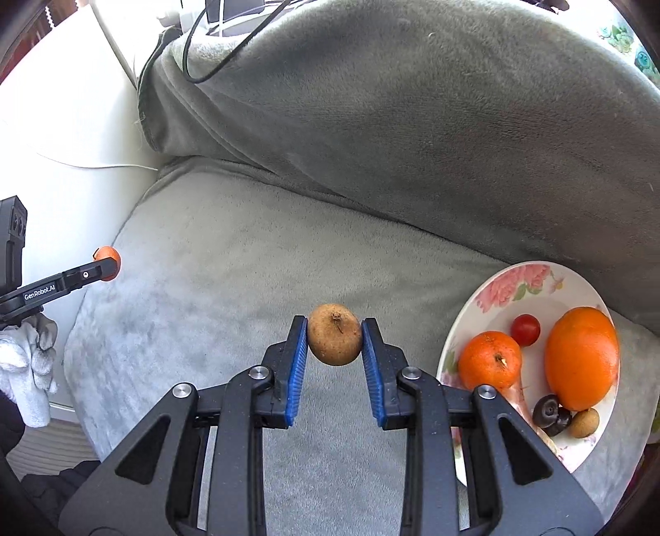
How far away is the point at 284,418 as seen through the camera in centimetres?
6.1

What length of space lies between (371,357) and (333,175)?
0.168m

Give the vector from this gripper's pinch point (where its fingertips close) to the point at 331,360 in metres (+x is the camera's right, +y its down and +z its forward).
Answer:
(-0.001, 0.005, -0.029)

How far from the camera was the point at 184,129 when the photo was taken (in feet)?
0.889

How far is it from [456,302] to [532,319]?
2.55 inches

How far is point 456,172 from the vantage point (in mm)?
141

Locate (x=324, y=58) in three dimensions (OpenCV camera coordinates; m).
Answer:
(-0.004, -0.112, 0.108)

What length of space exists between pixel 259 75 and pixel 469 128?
0.428ft

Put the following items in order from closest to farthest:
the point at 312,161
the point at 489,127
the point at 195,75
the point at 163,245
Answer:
the point at 489,127, the point at 195,75, the point at 312,161, the point at 163,245

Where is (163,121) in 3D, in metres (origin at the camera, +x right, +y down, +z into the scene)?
(-0.242, -0.201, 0.266)

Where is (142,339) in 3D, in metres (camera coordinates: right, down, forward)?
(-0.214, 0.090, 0.219)

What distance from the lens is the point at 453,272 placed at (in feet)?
0.629

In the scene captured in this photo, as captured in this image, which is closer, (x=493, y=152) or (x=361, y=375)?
(x=493, y=152)

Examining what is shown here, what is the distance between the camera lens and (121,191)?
0.310 meters

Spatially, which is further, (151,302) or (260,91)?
(151,302)

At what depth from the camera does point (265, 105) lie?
155mm

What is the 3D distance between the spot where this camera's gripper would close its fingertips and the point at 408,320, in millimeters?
79

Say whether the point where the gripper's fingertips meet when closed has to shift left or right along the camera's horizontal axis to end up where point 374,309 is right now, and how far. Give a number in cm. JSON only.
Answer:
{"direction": "right", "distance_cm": 3.2}

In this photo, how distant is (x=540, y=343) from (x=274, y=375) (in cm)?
19.6

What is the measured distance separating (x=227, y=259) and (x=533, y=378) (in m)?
0.297

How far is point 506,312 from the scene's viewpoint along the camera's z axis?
15.3 cm

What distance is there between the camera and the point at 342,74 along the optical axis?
0.114 metres

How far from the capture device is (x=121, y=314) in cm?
24.0

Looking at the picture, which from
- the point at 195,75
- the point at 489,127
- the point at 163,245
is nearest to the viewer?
the point at 489,127

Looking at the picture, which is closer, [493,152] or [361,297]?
[493,152]

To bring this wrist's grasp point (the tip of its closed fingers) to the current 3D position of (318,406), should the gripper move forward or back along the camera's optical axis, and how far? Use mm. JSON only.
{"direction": "forward", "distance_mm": 35}
